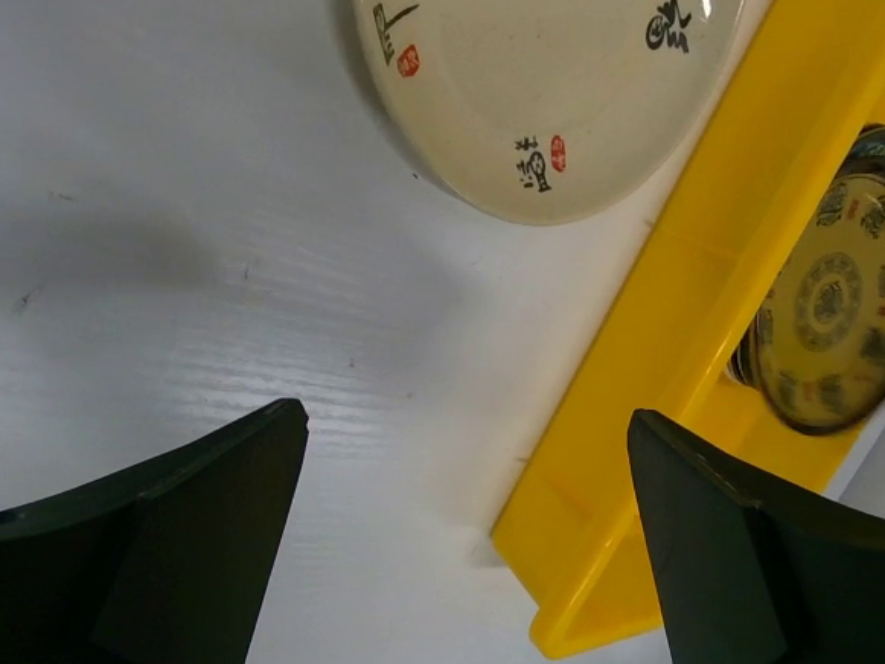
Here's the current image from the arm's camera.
Operator: If this photo were rotated a quarter turn clockwise, which part would the yellow plastic bin seen at (847,54) end up in, bottom or top?
Robot: bottom
Operator: Which half of a mirrored copy of this photo contains the part of the yellow plastic bin seen at (847,54), left or right?
Robot: left
